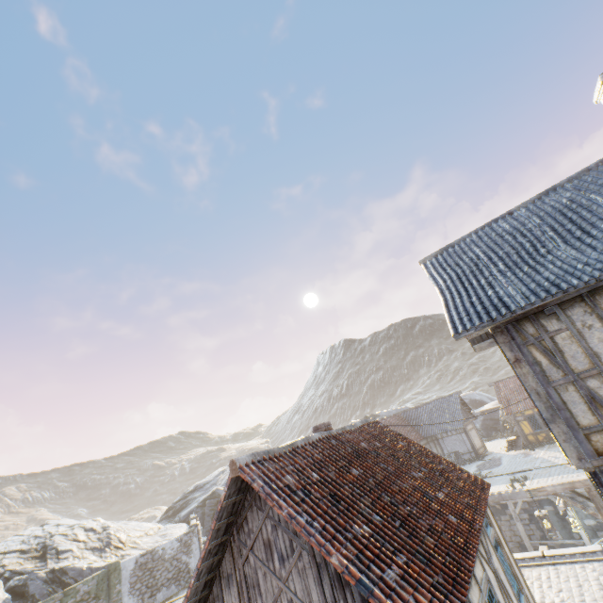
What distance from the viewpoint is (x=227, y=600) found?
6531 mm

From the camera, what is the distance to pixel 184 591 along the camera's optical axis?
19.7 meters

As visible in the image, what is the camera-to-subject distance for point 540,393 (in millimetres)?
6152

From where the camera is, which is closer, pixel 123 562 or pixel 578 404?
pixel 578 404

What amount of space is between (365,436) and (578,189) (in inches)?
366

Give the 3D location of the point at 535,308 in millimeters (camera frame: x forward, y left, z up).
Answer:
(6281, -4878, -147)

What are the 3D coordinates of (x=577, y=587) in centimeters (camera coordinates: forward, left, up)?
(879, -803, -834)

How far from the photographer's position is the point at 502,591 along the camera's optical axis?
6609 mm

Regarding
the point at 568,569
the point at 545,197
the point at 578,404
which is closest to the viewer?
the point at 578,404

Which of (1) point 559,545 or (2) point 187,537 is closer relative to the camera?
(1) point 559,545

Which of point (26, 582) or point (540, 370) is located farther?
point (26, 582)

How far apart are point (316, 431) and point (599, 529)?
1652 cm

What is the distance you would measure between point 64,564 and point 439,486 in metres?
24.6

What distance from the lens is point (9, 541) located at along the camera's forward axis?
24125 mm

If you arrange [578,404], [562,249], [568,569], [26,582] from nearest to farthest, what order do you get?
[578,404] → [562,249] → [568,569] → [26,582]

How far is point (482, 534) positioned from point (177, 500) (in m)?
43.7

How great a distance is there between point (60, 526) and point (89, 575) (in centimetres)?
1194

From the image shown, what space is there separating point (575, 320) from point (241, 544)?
838 cm

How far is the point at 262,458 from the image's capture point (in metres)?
6.82

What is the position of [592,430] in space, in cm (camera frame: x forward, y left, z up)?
(559, -539, -238)

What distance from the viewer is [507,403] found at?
91.9 ft

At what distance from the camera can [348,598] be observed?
517 centimetres

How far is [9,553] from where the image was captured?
2217cm
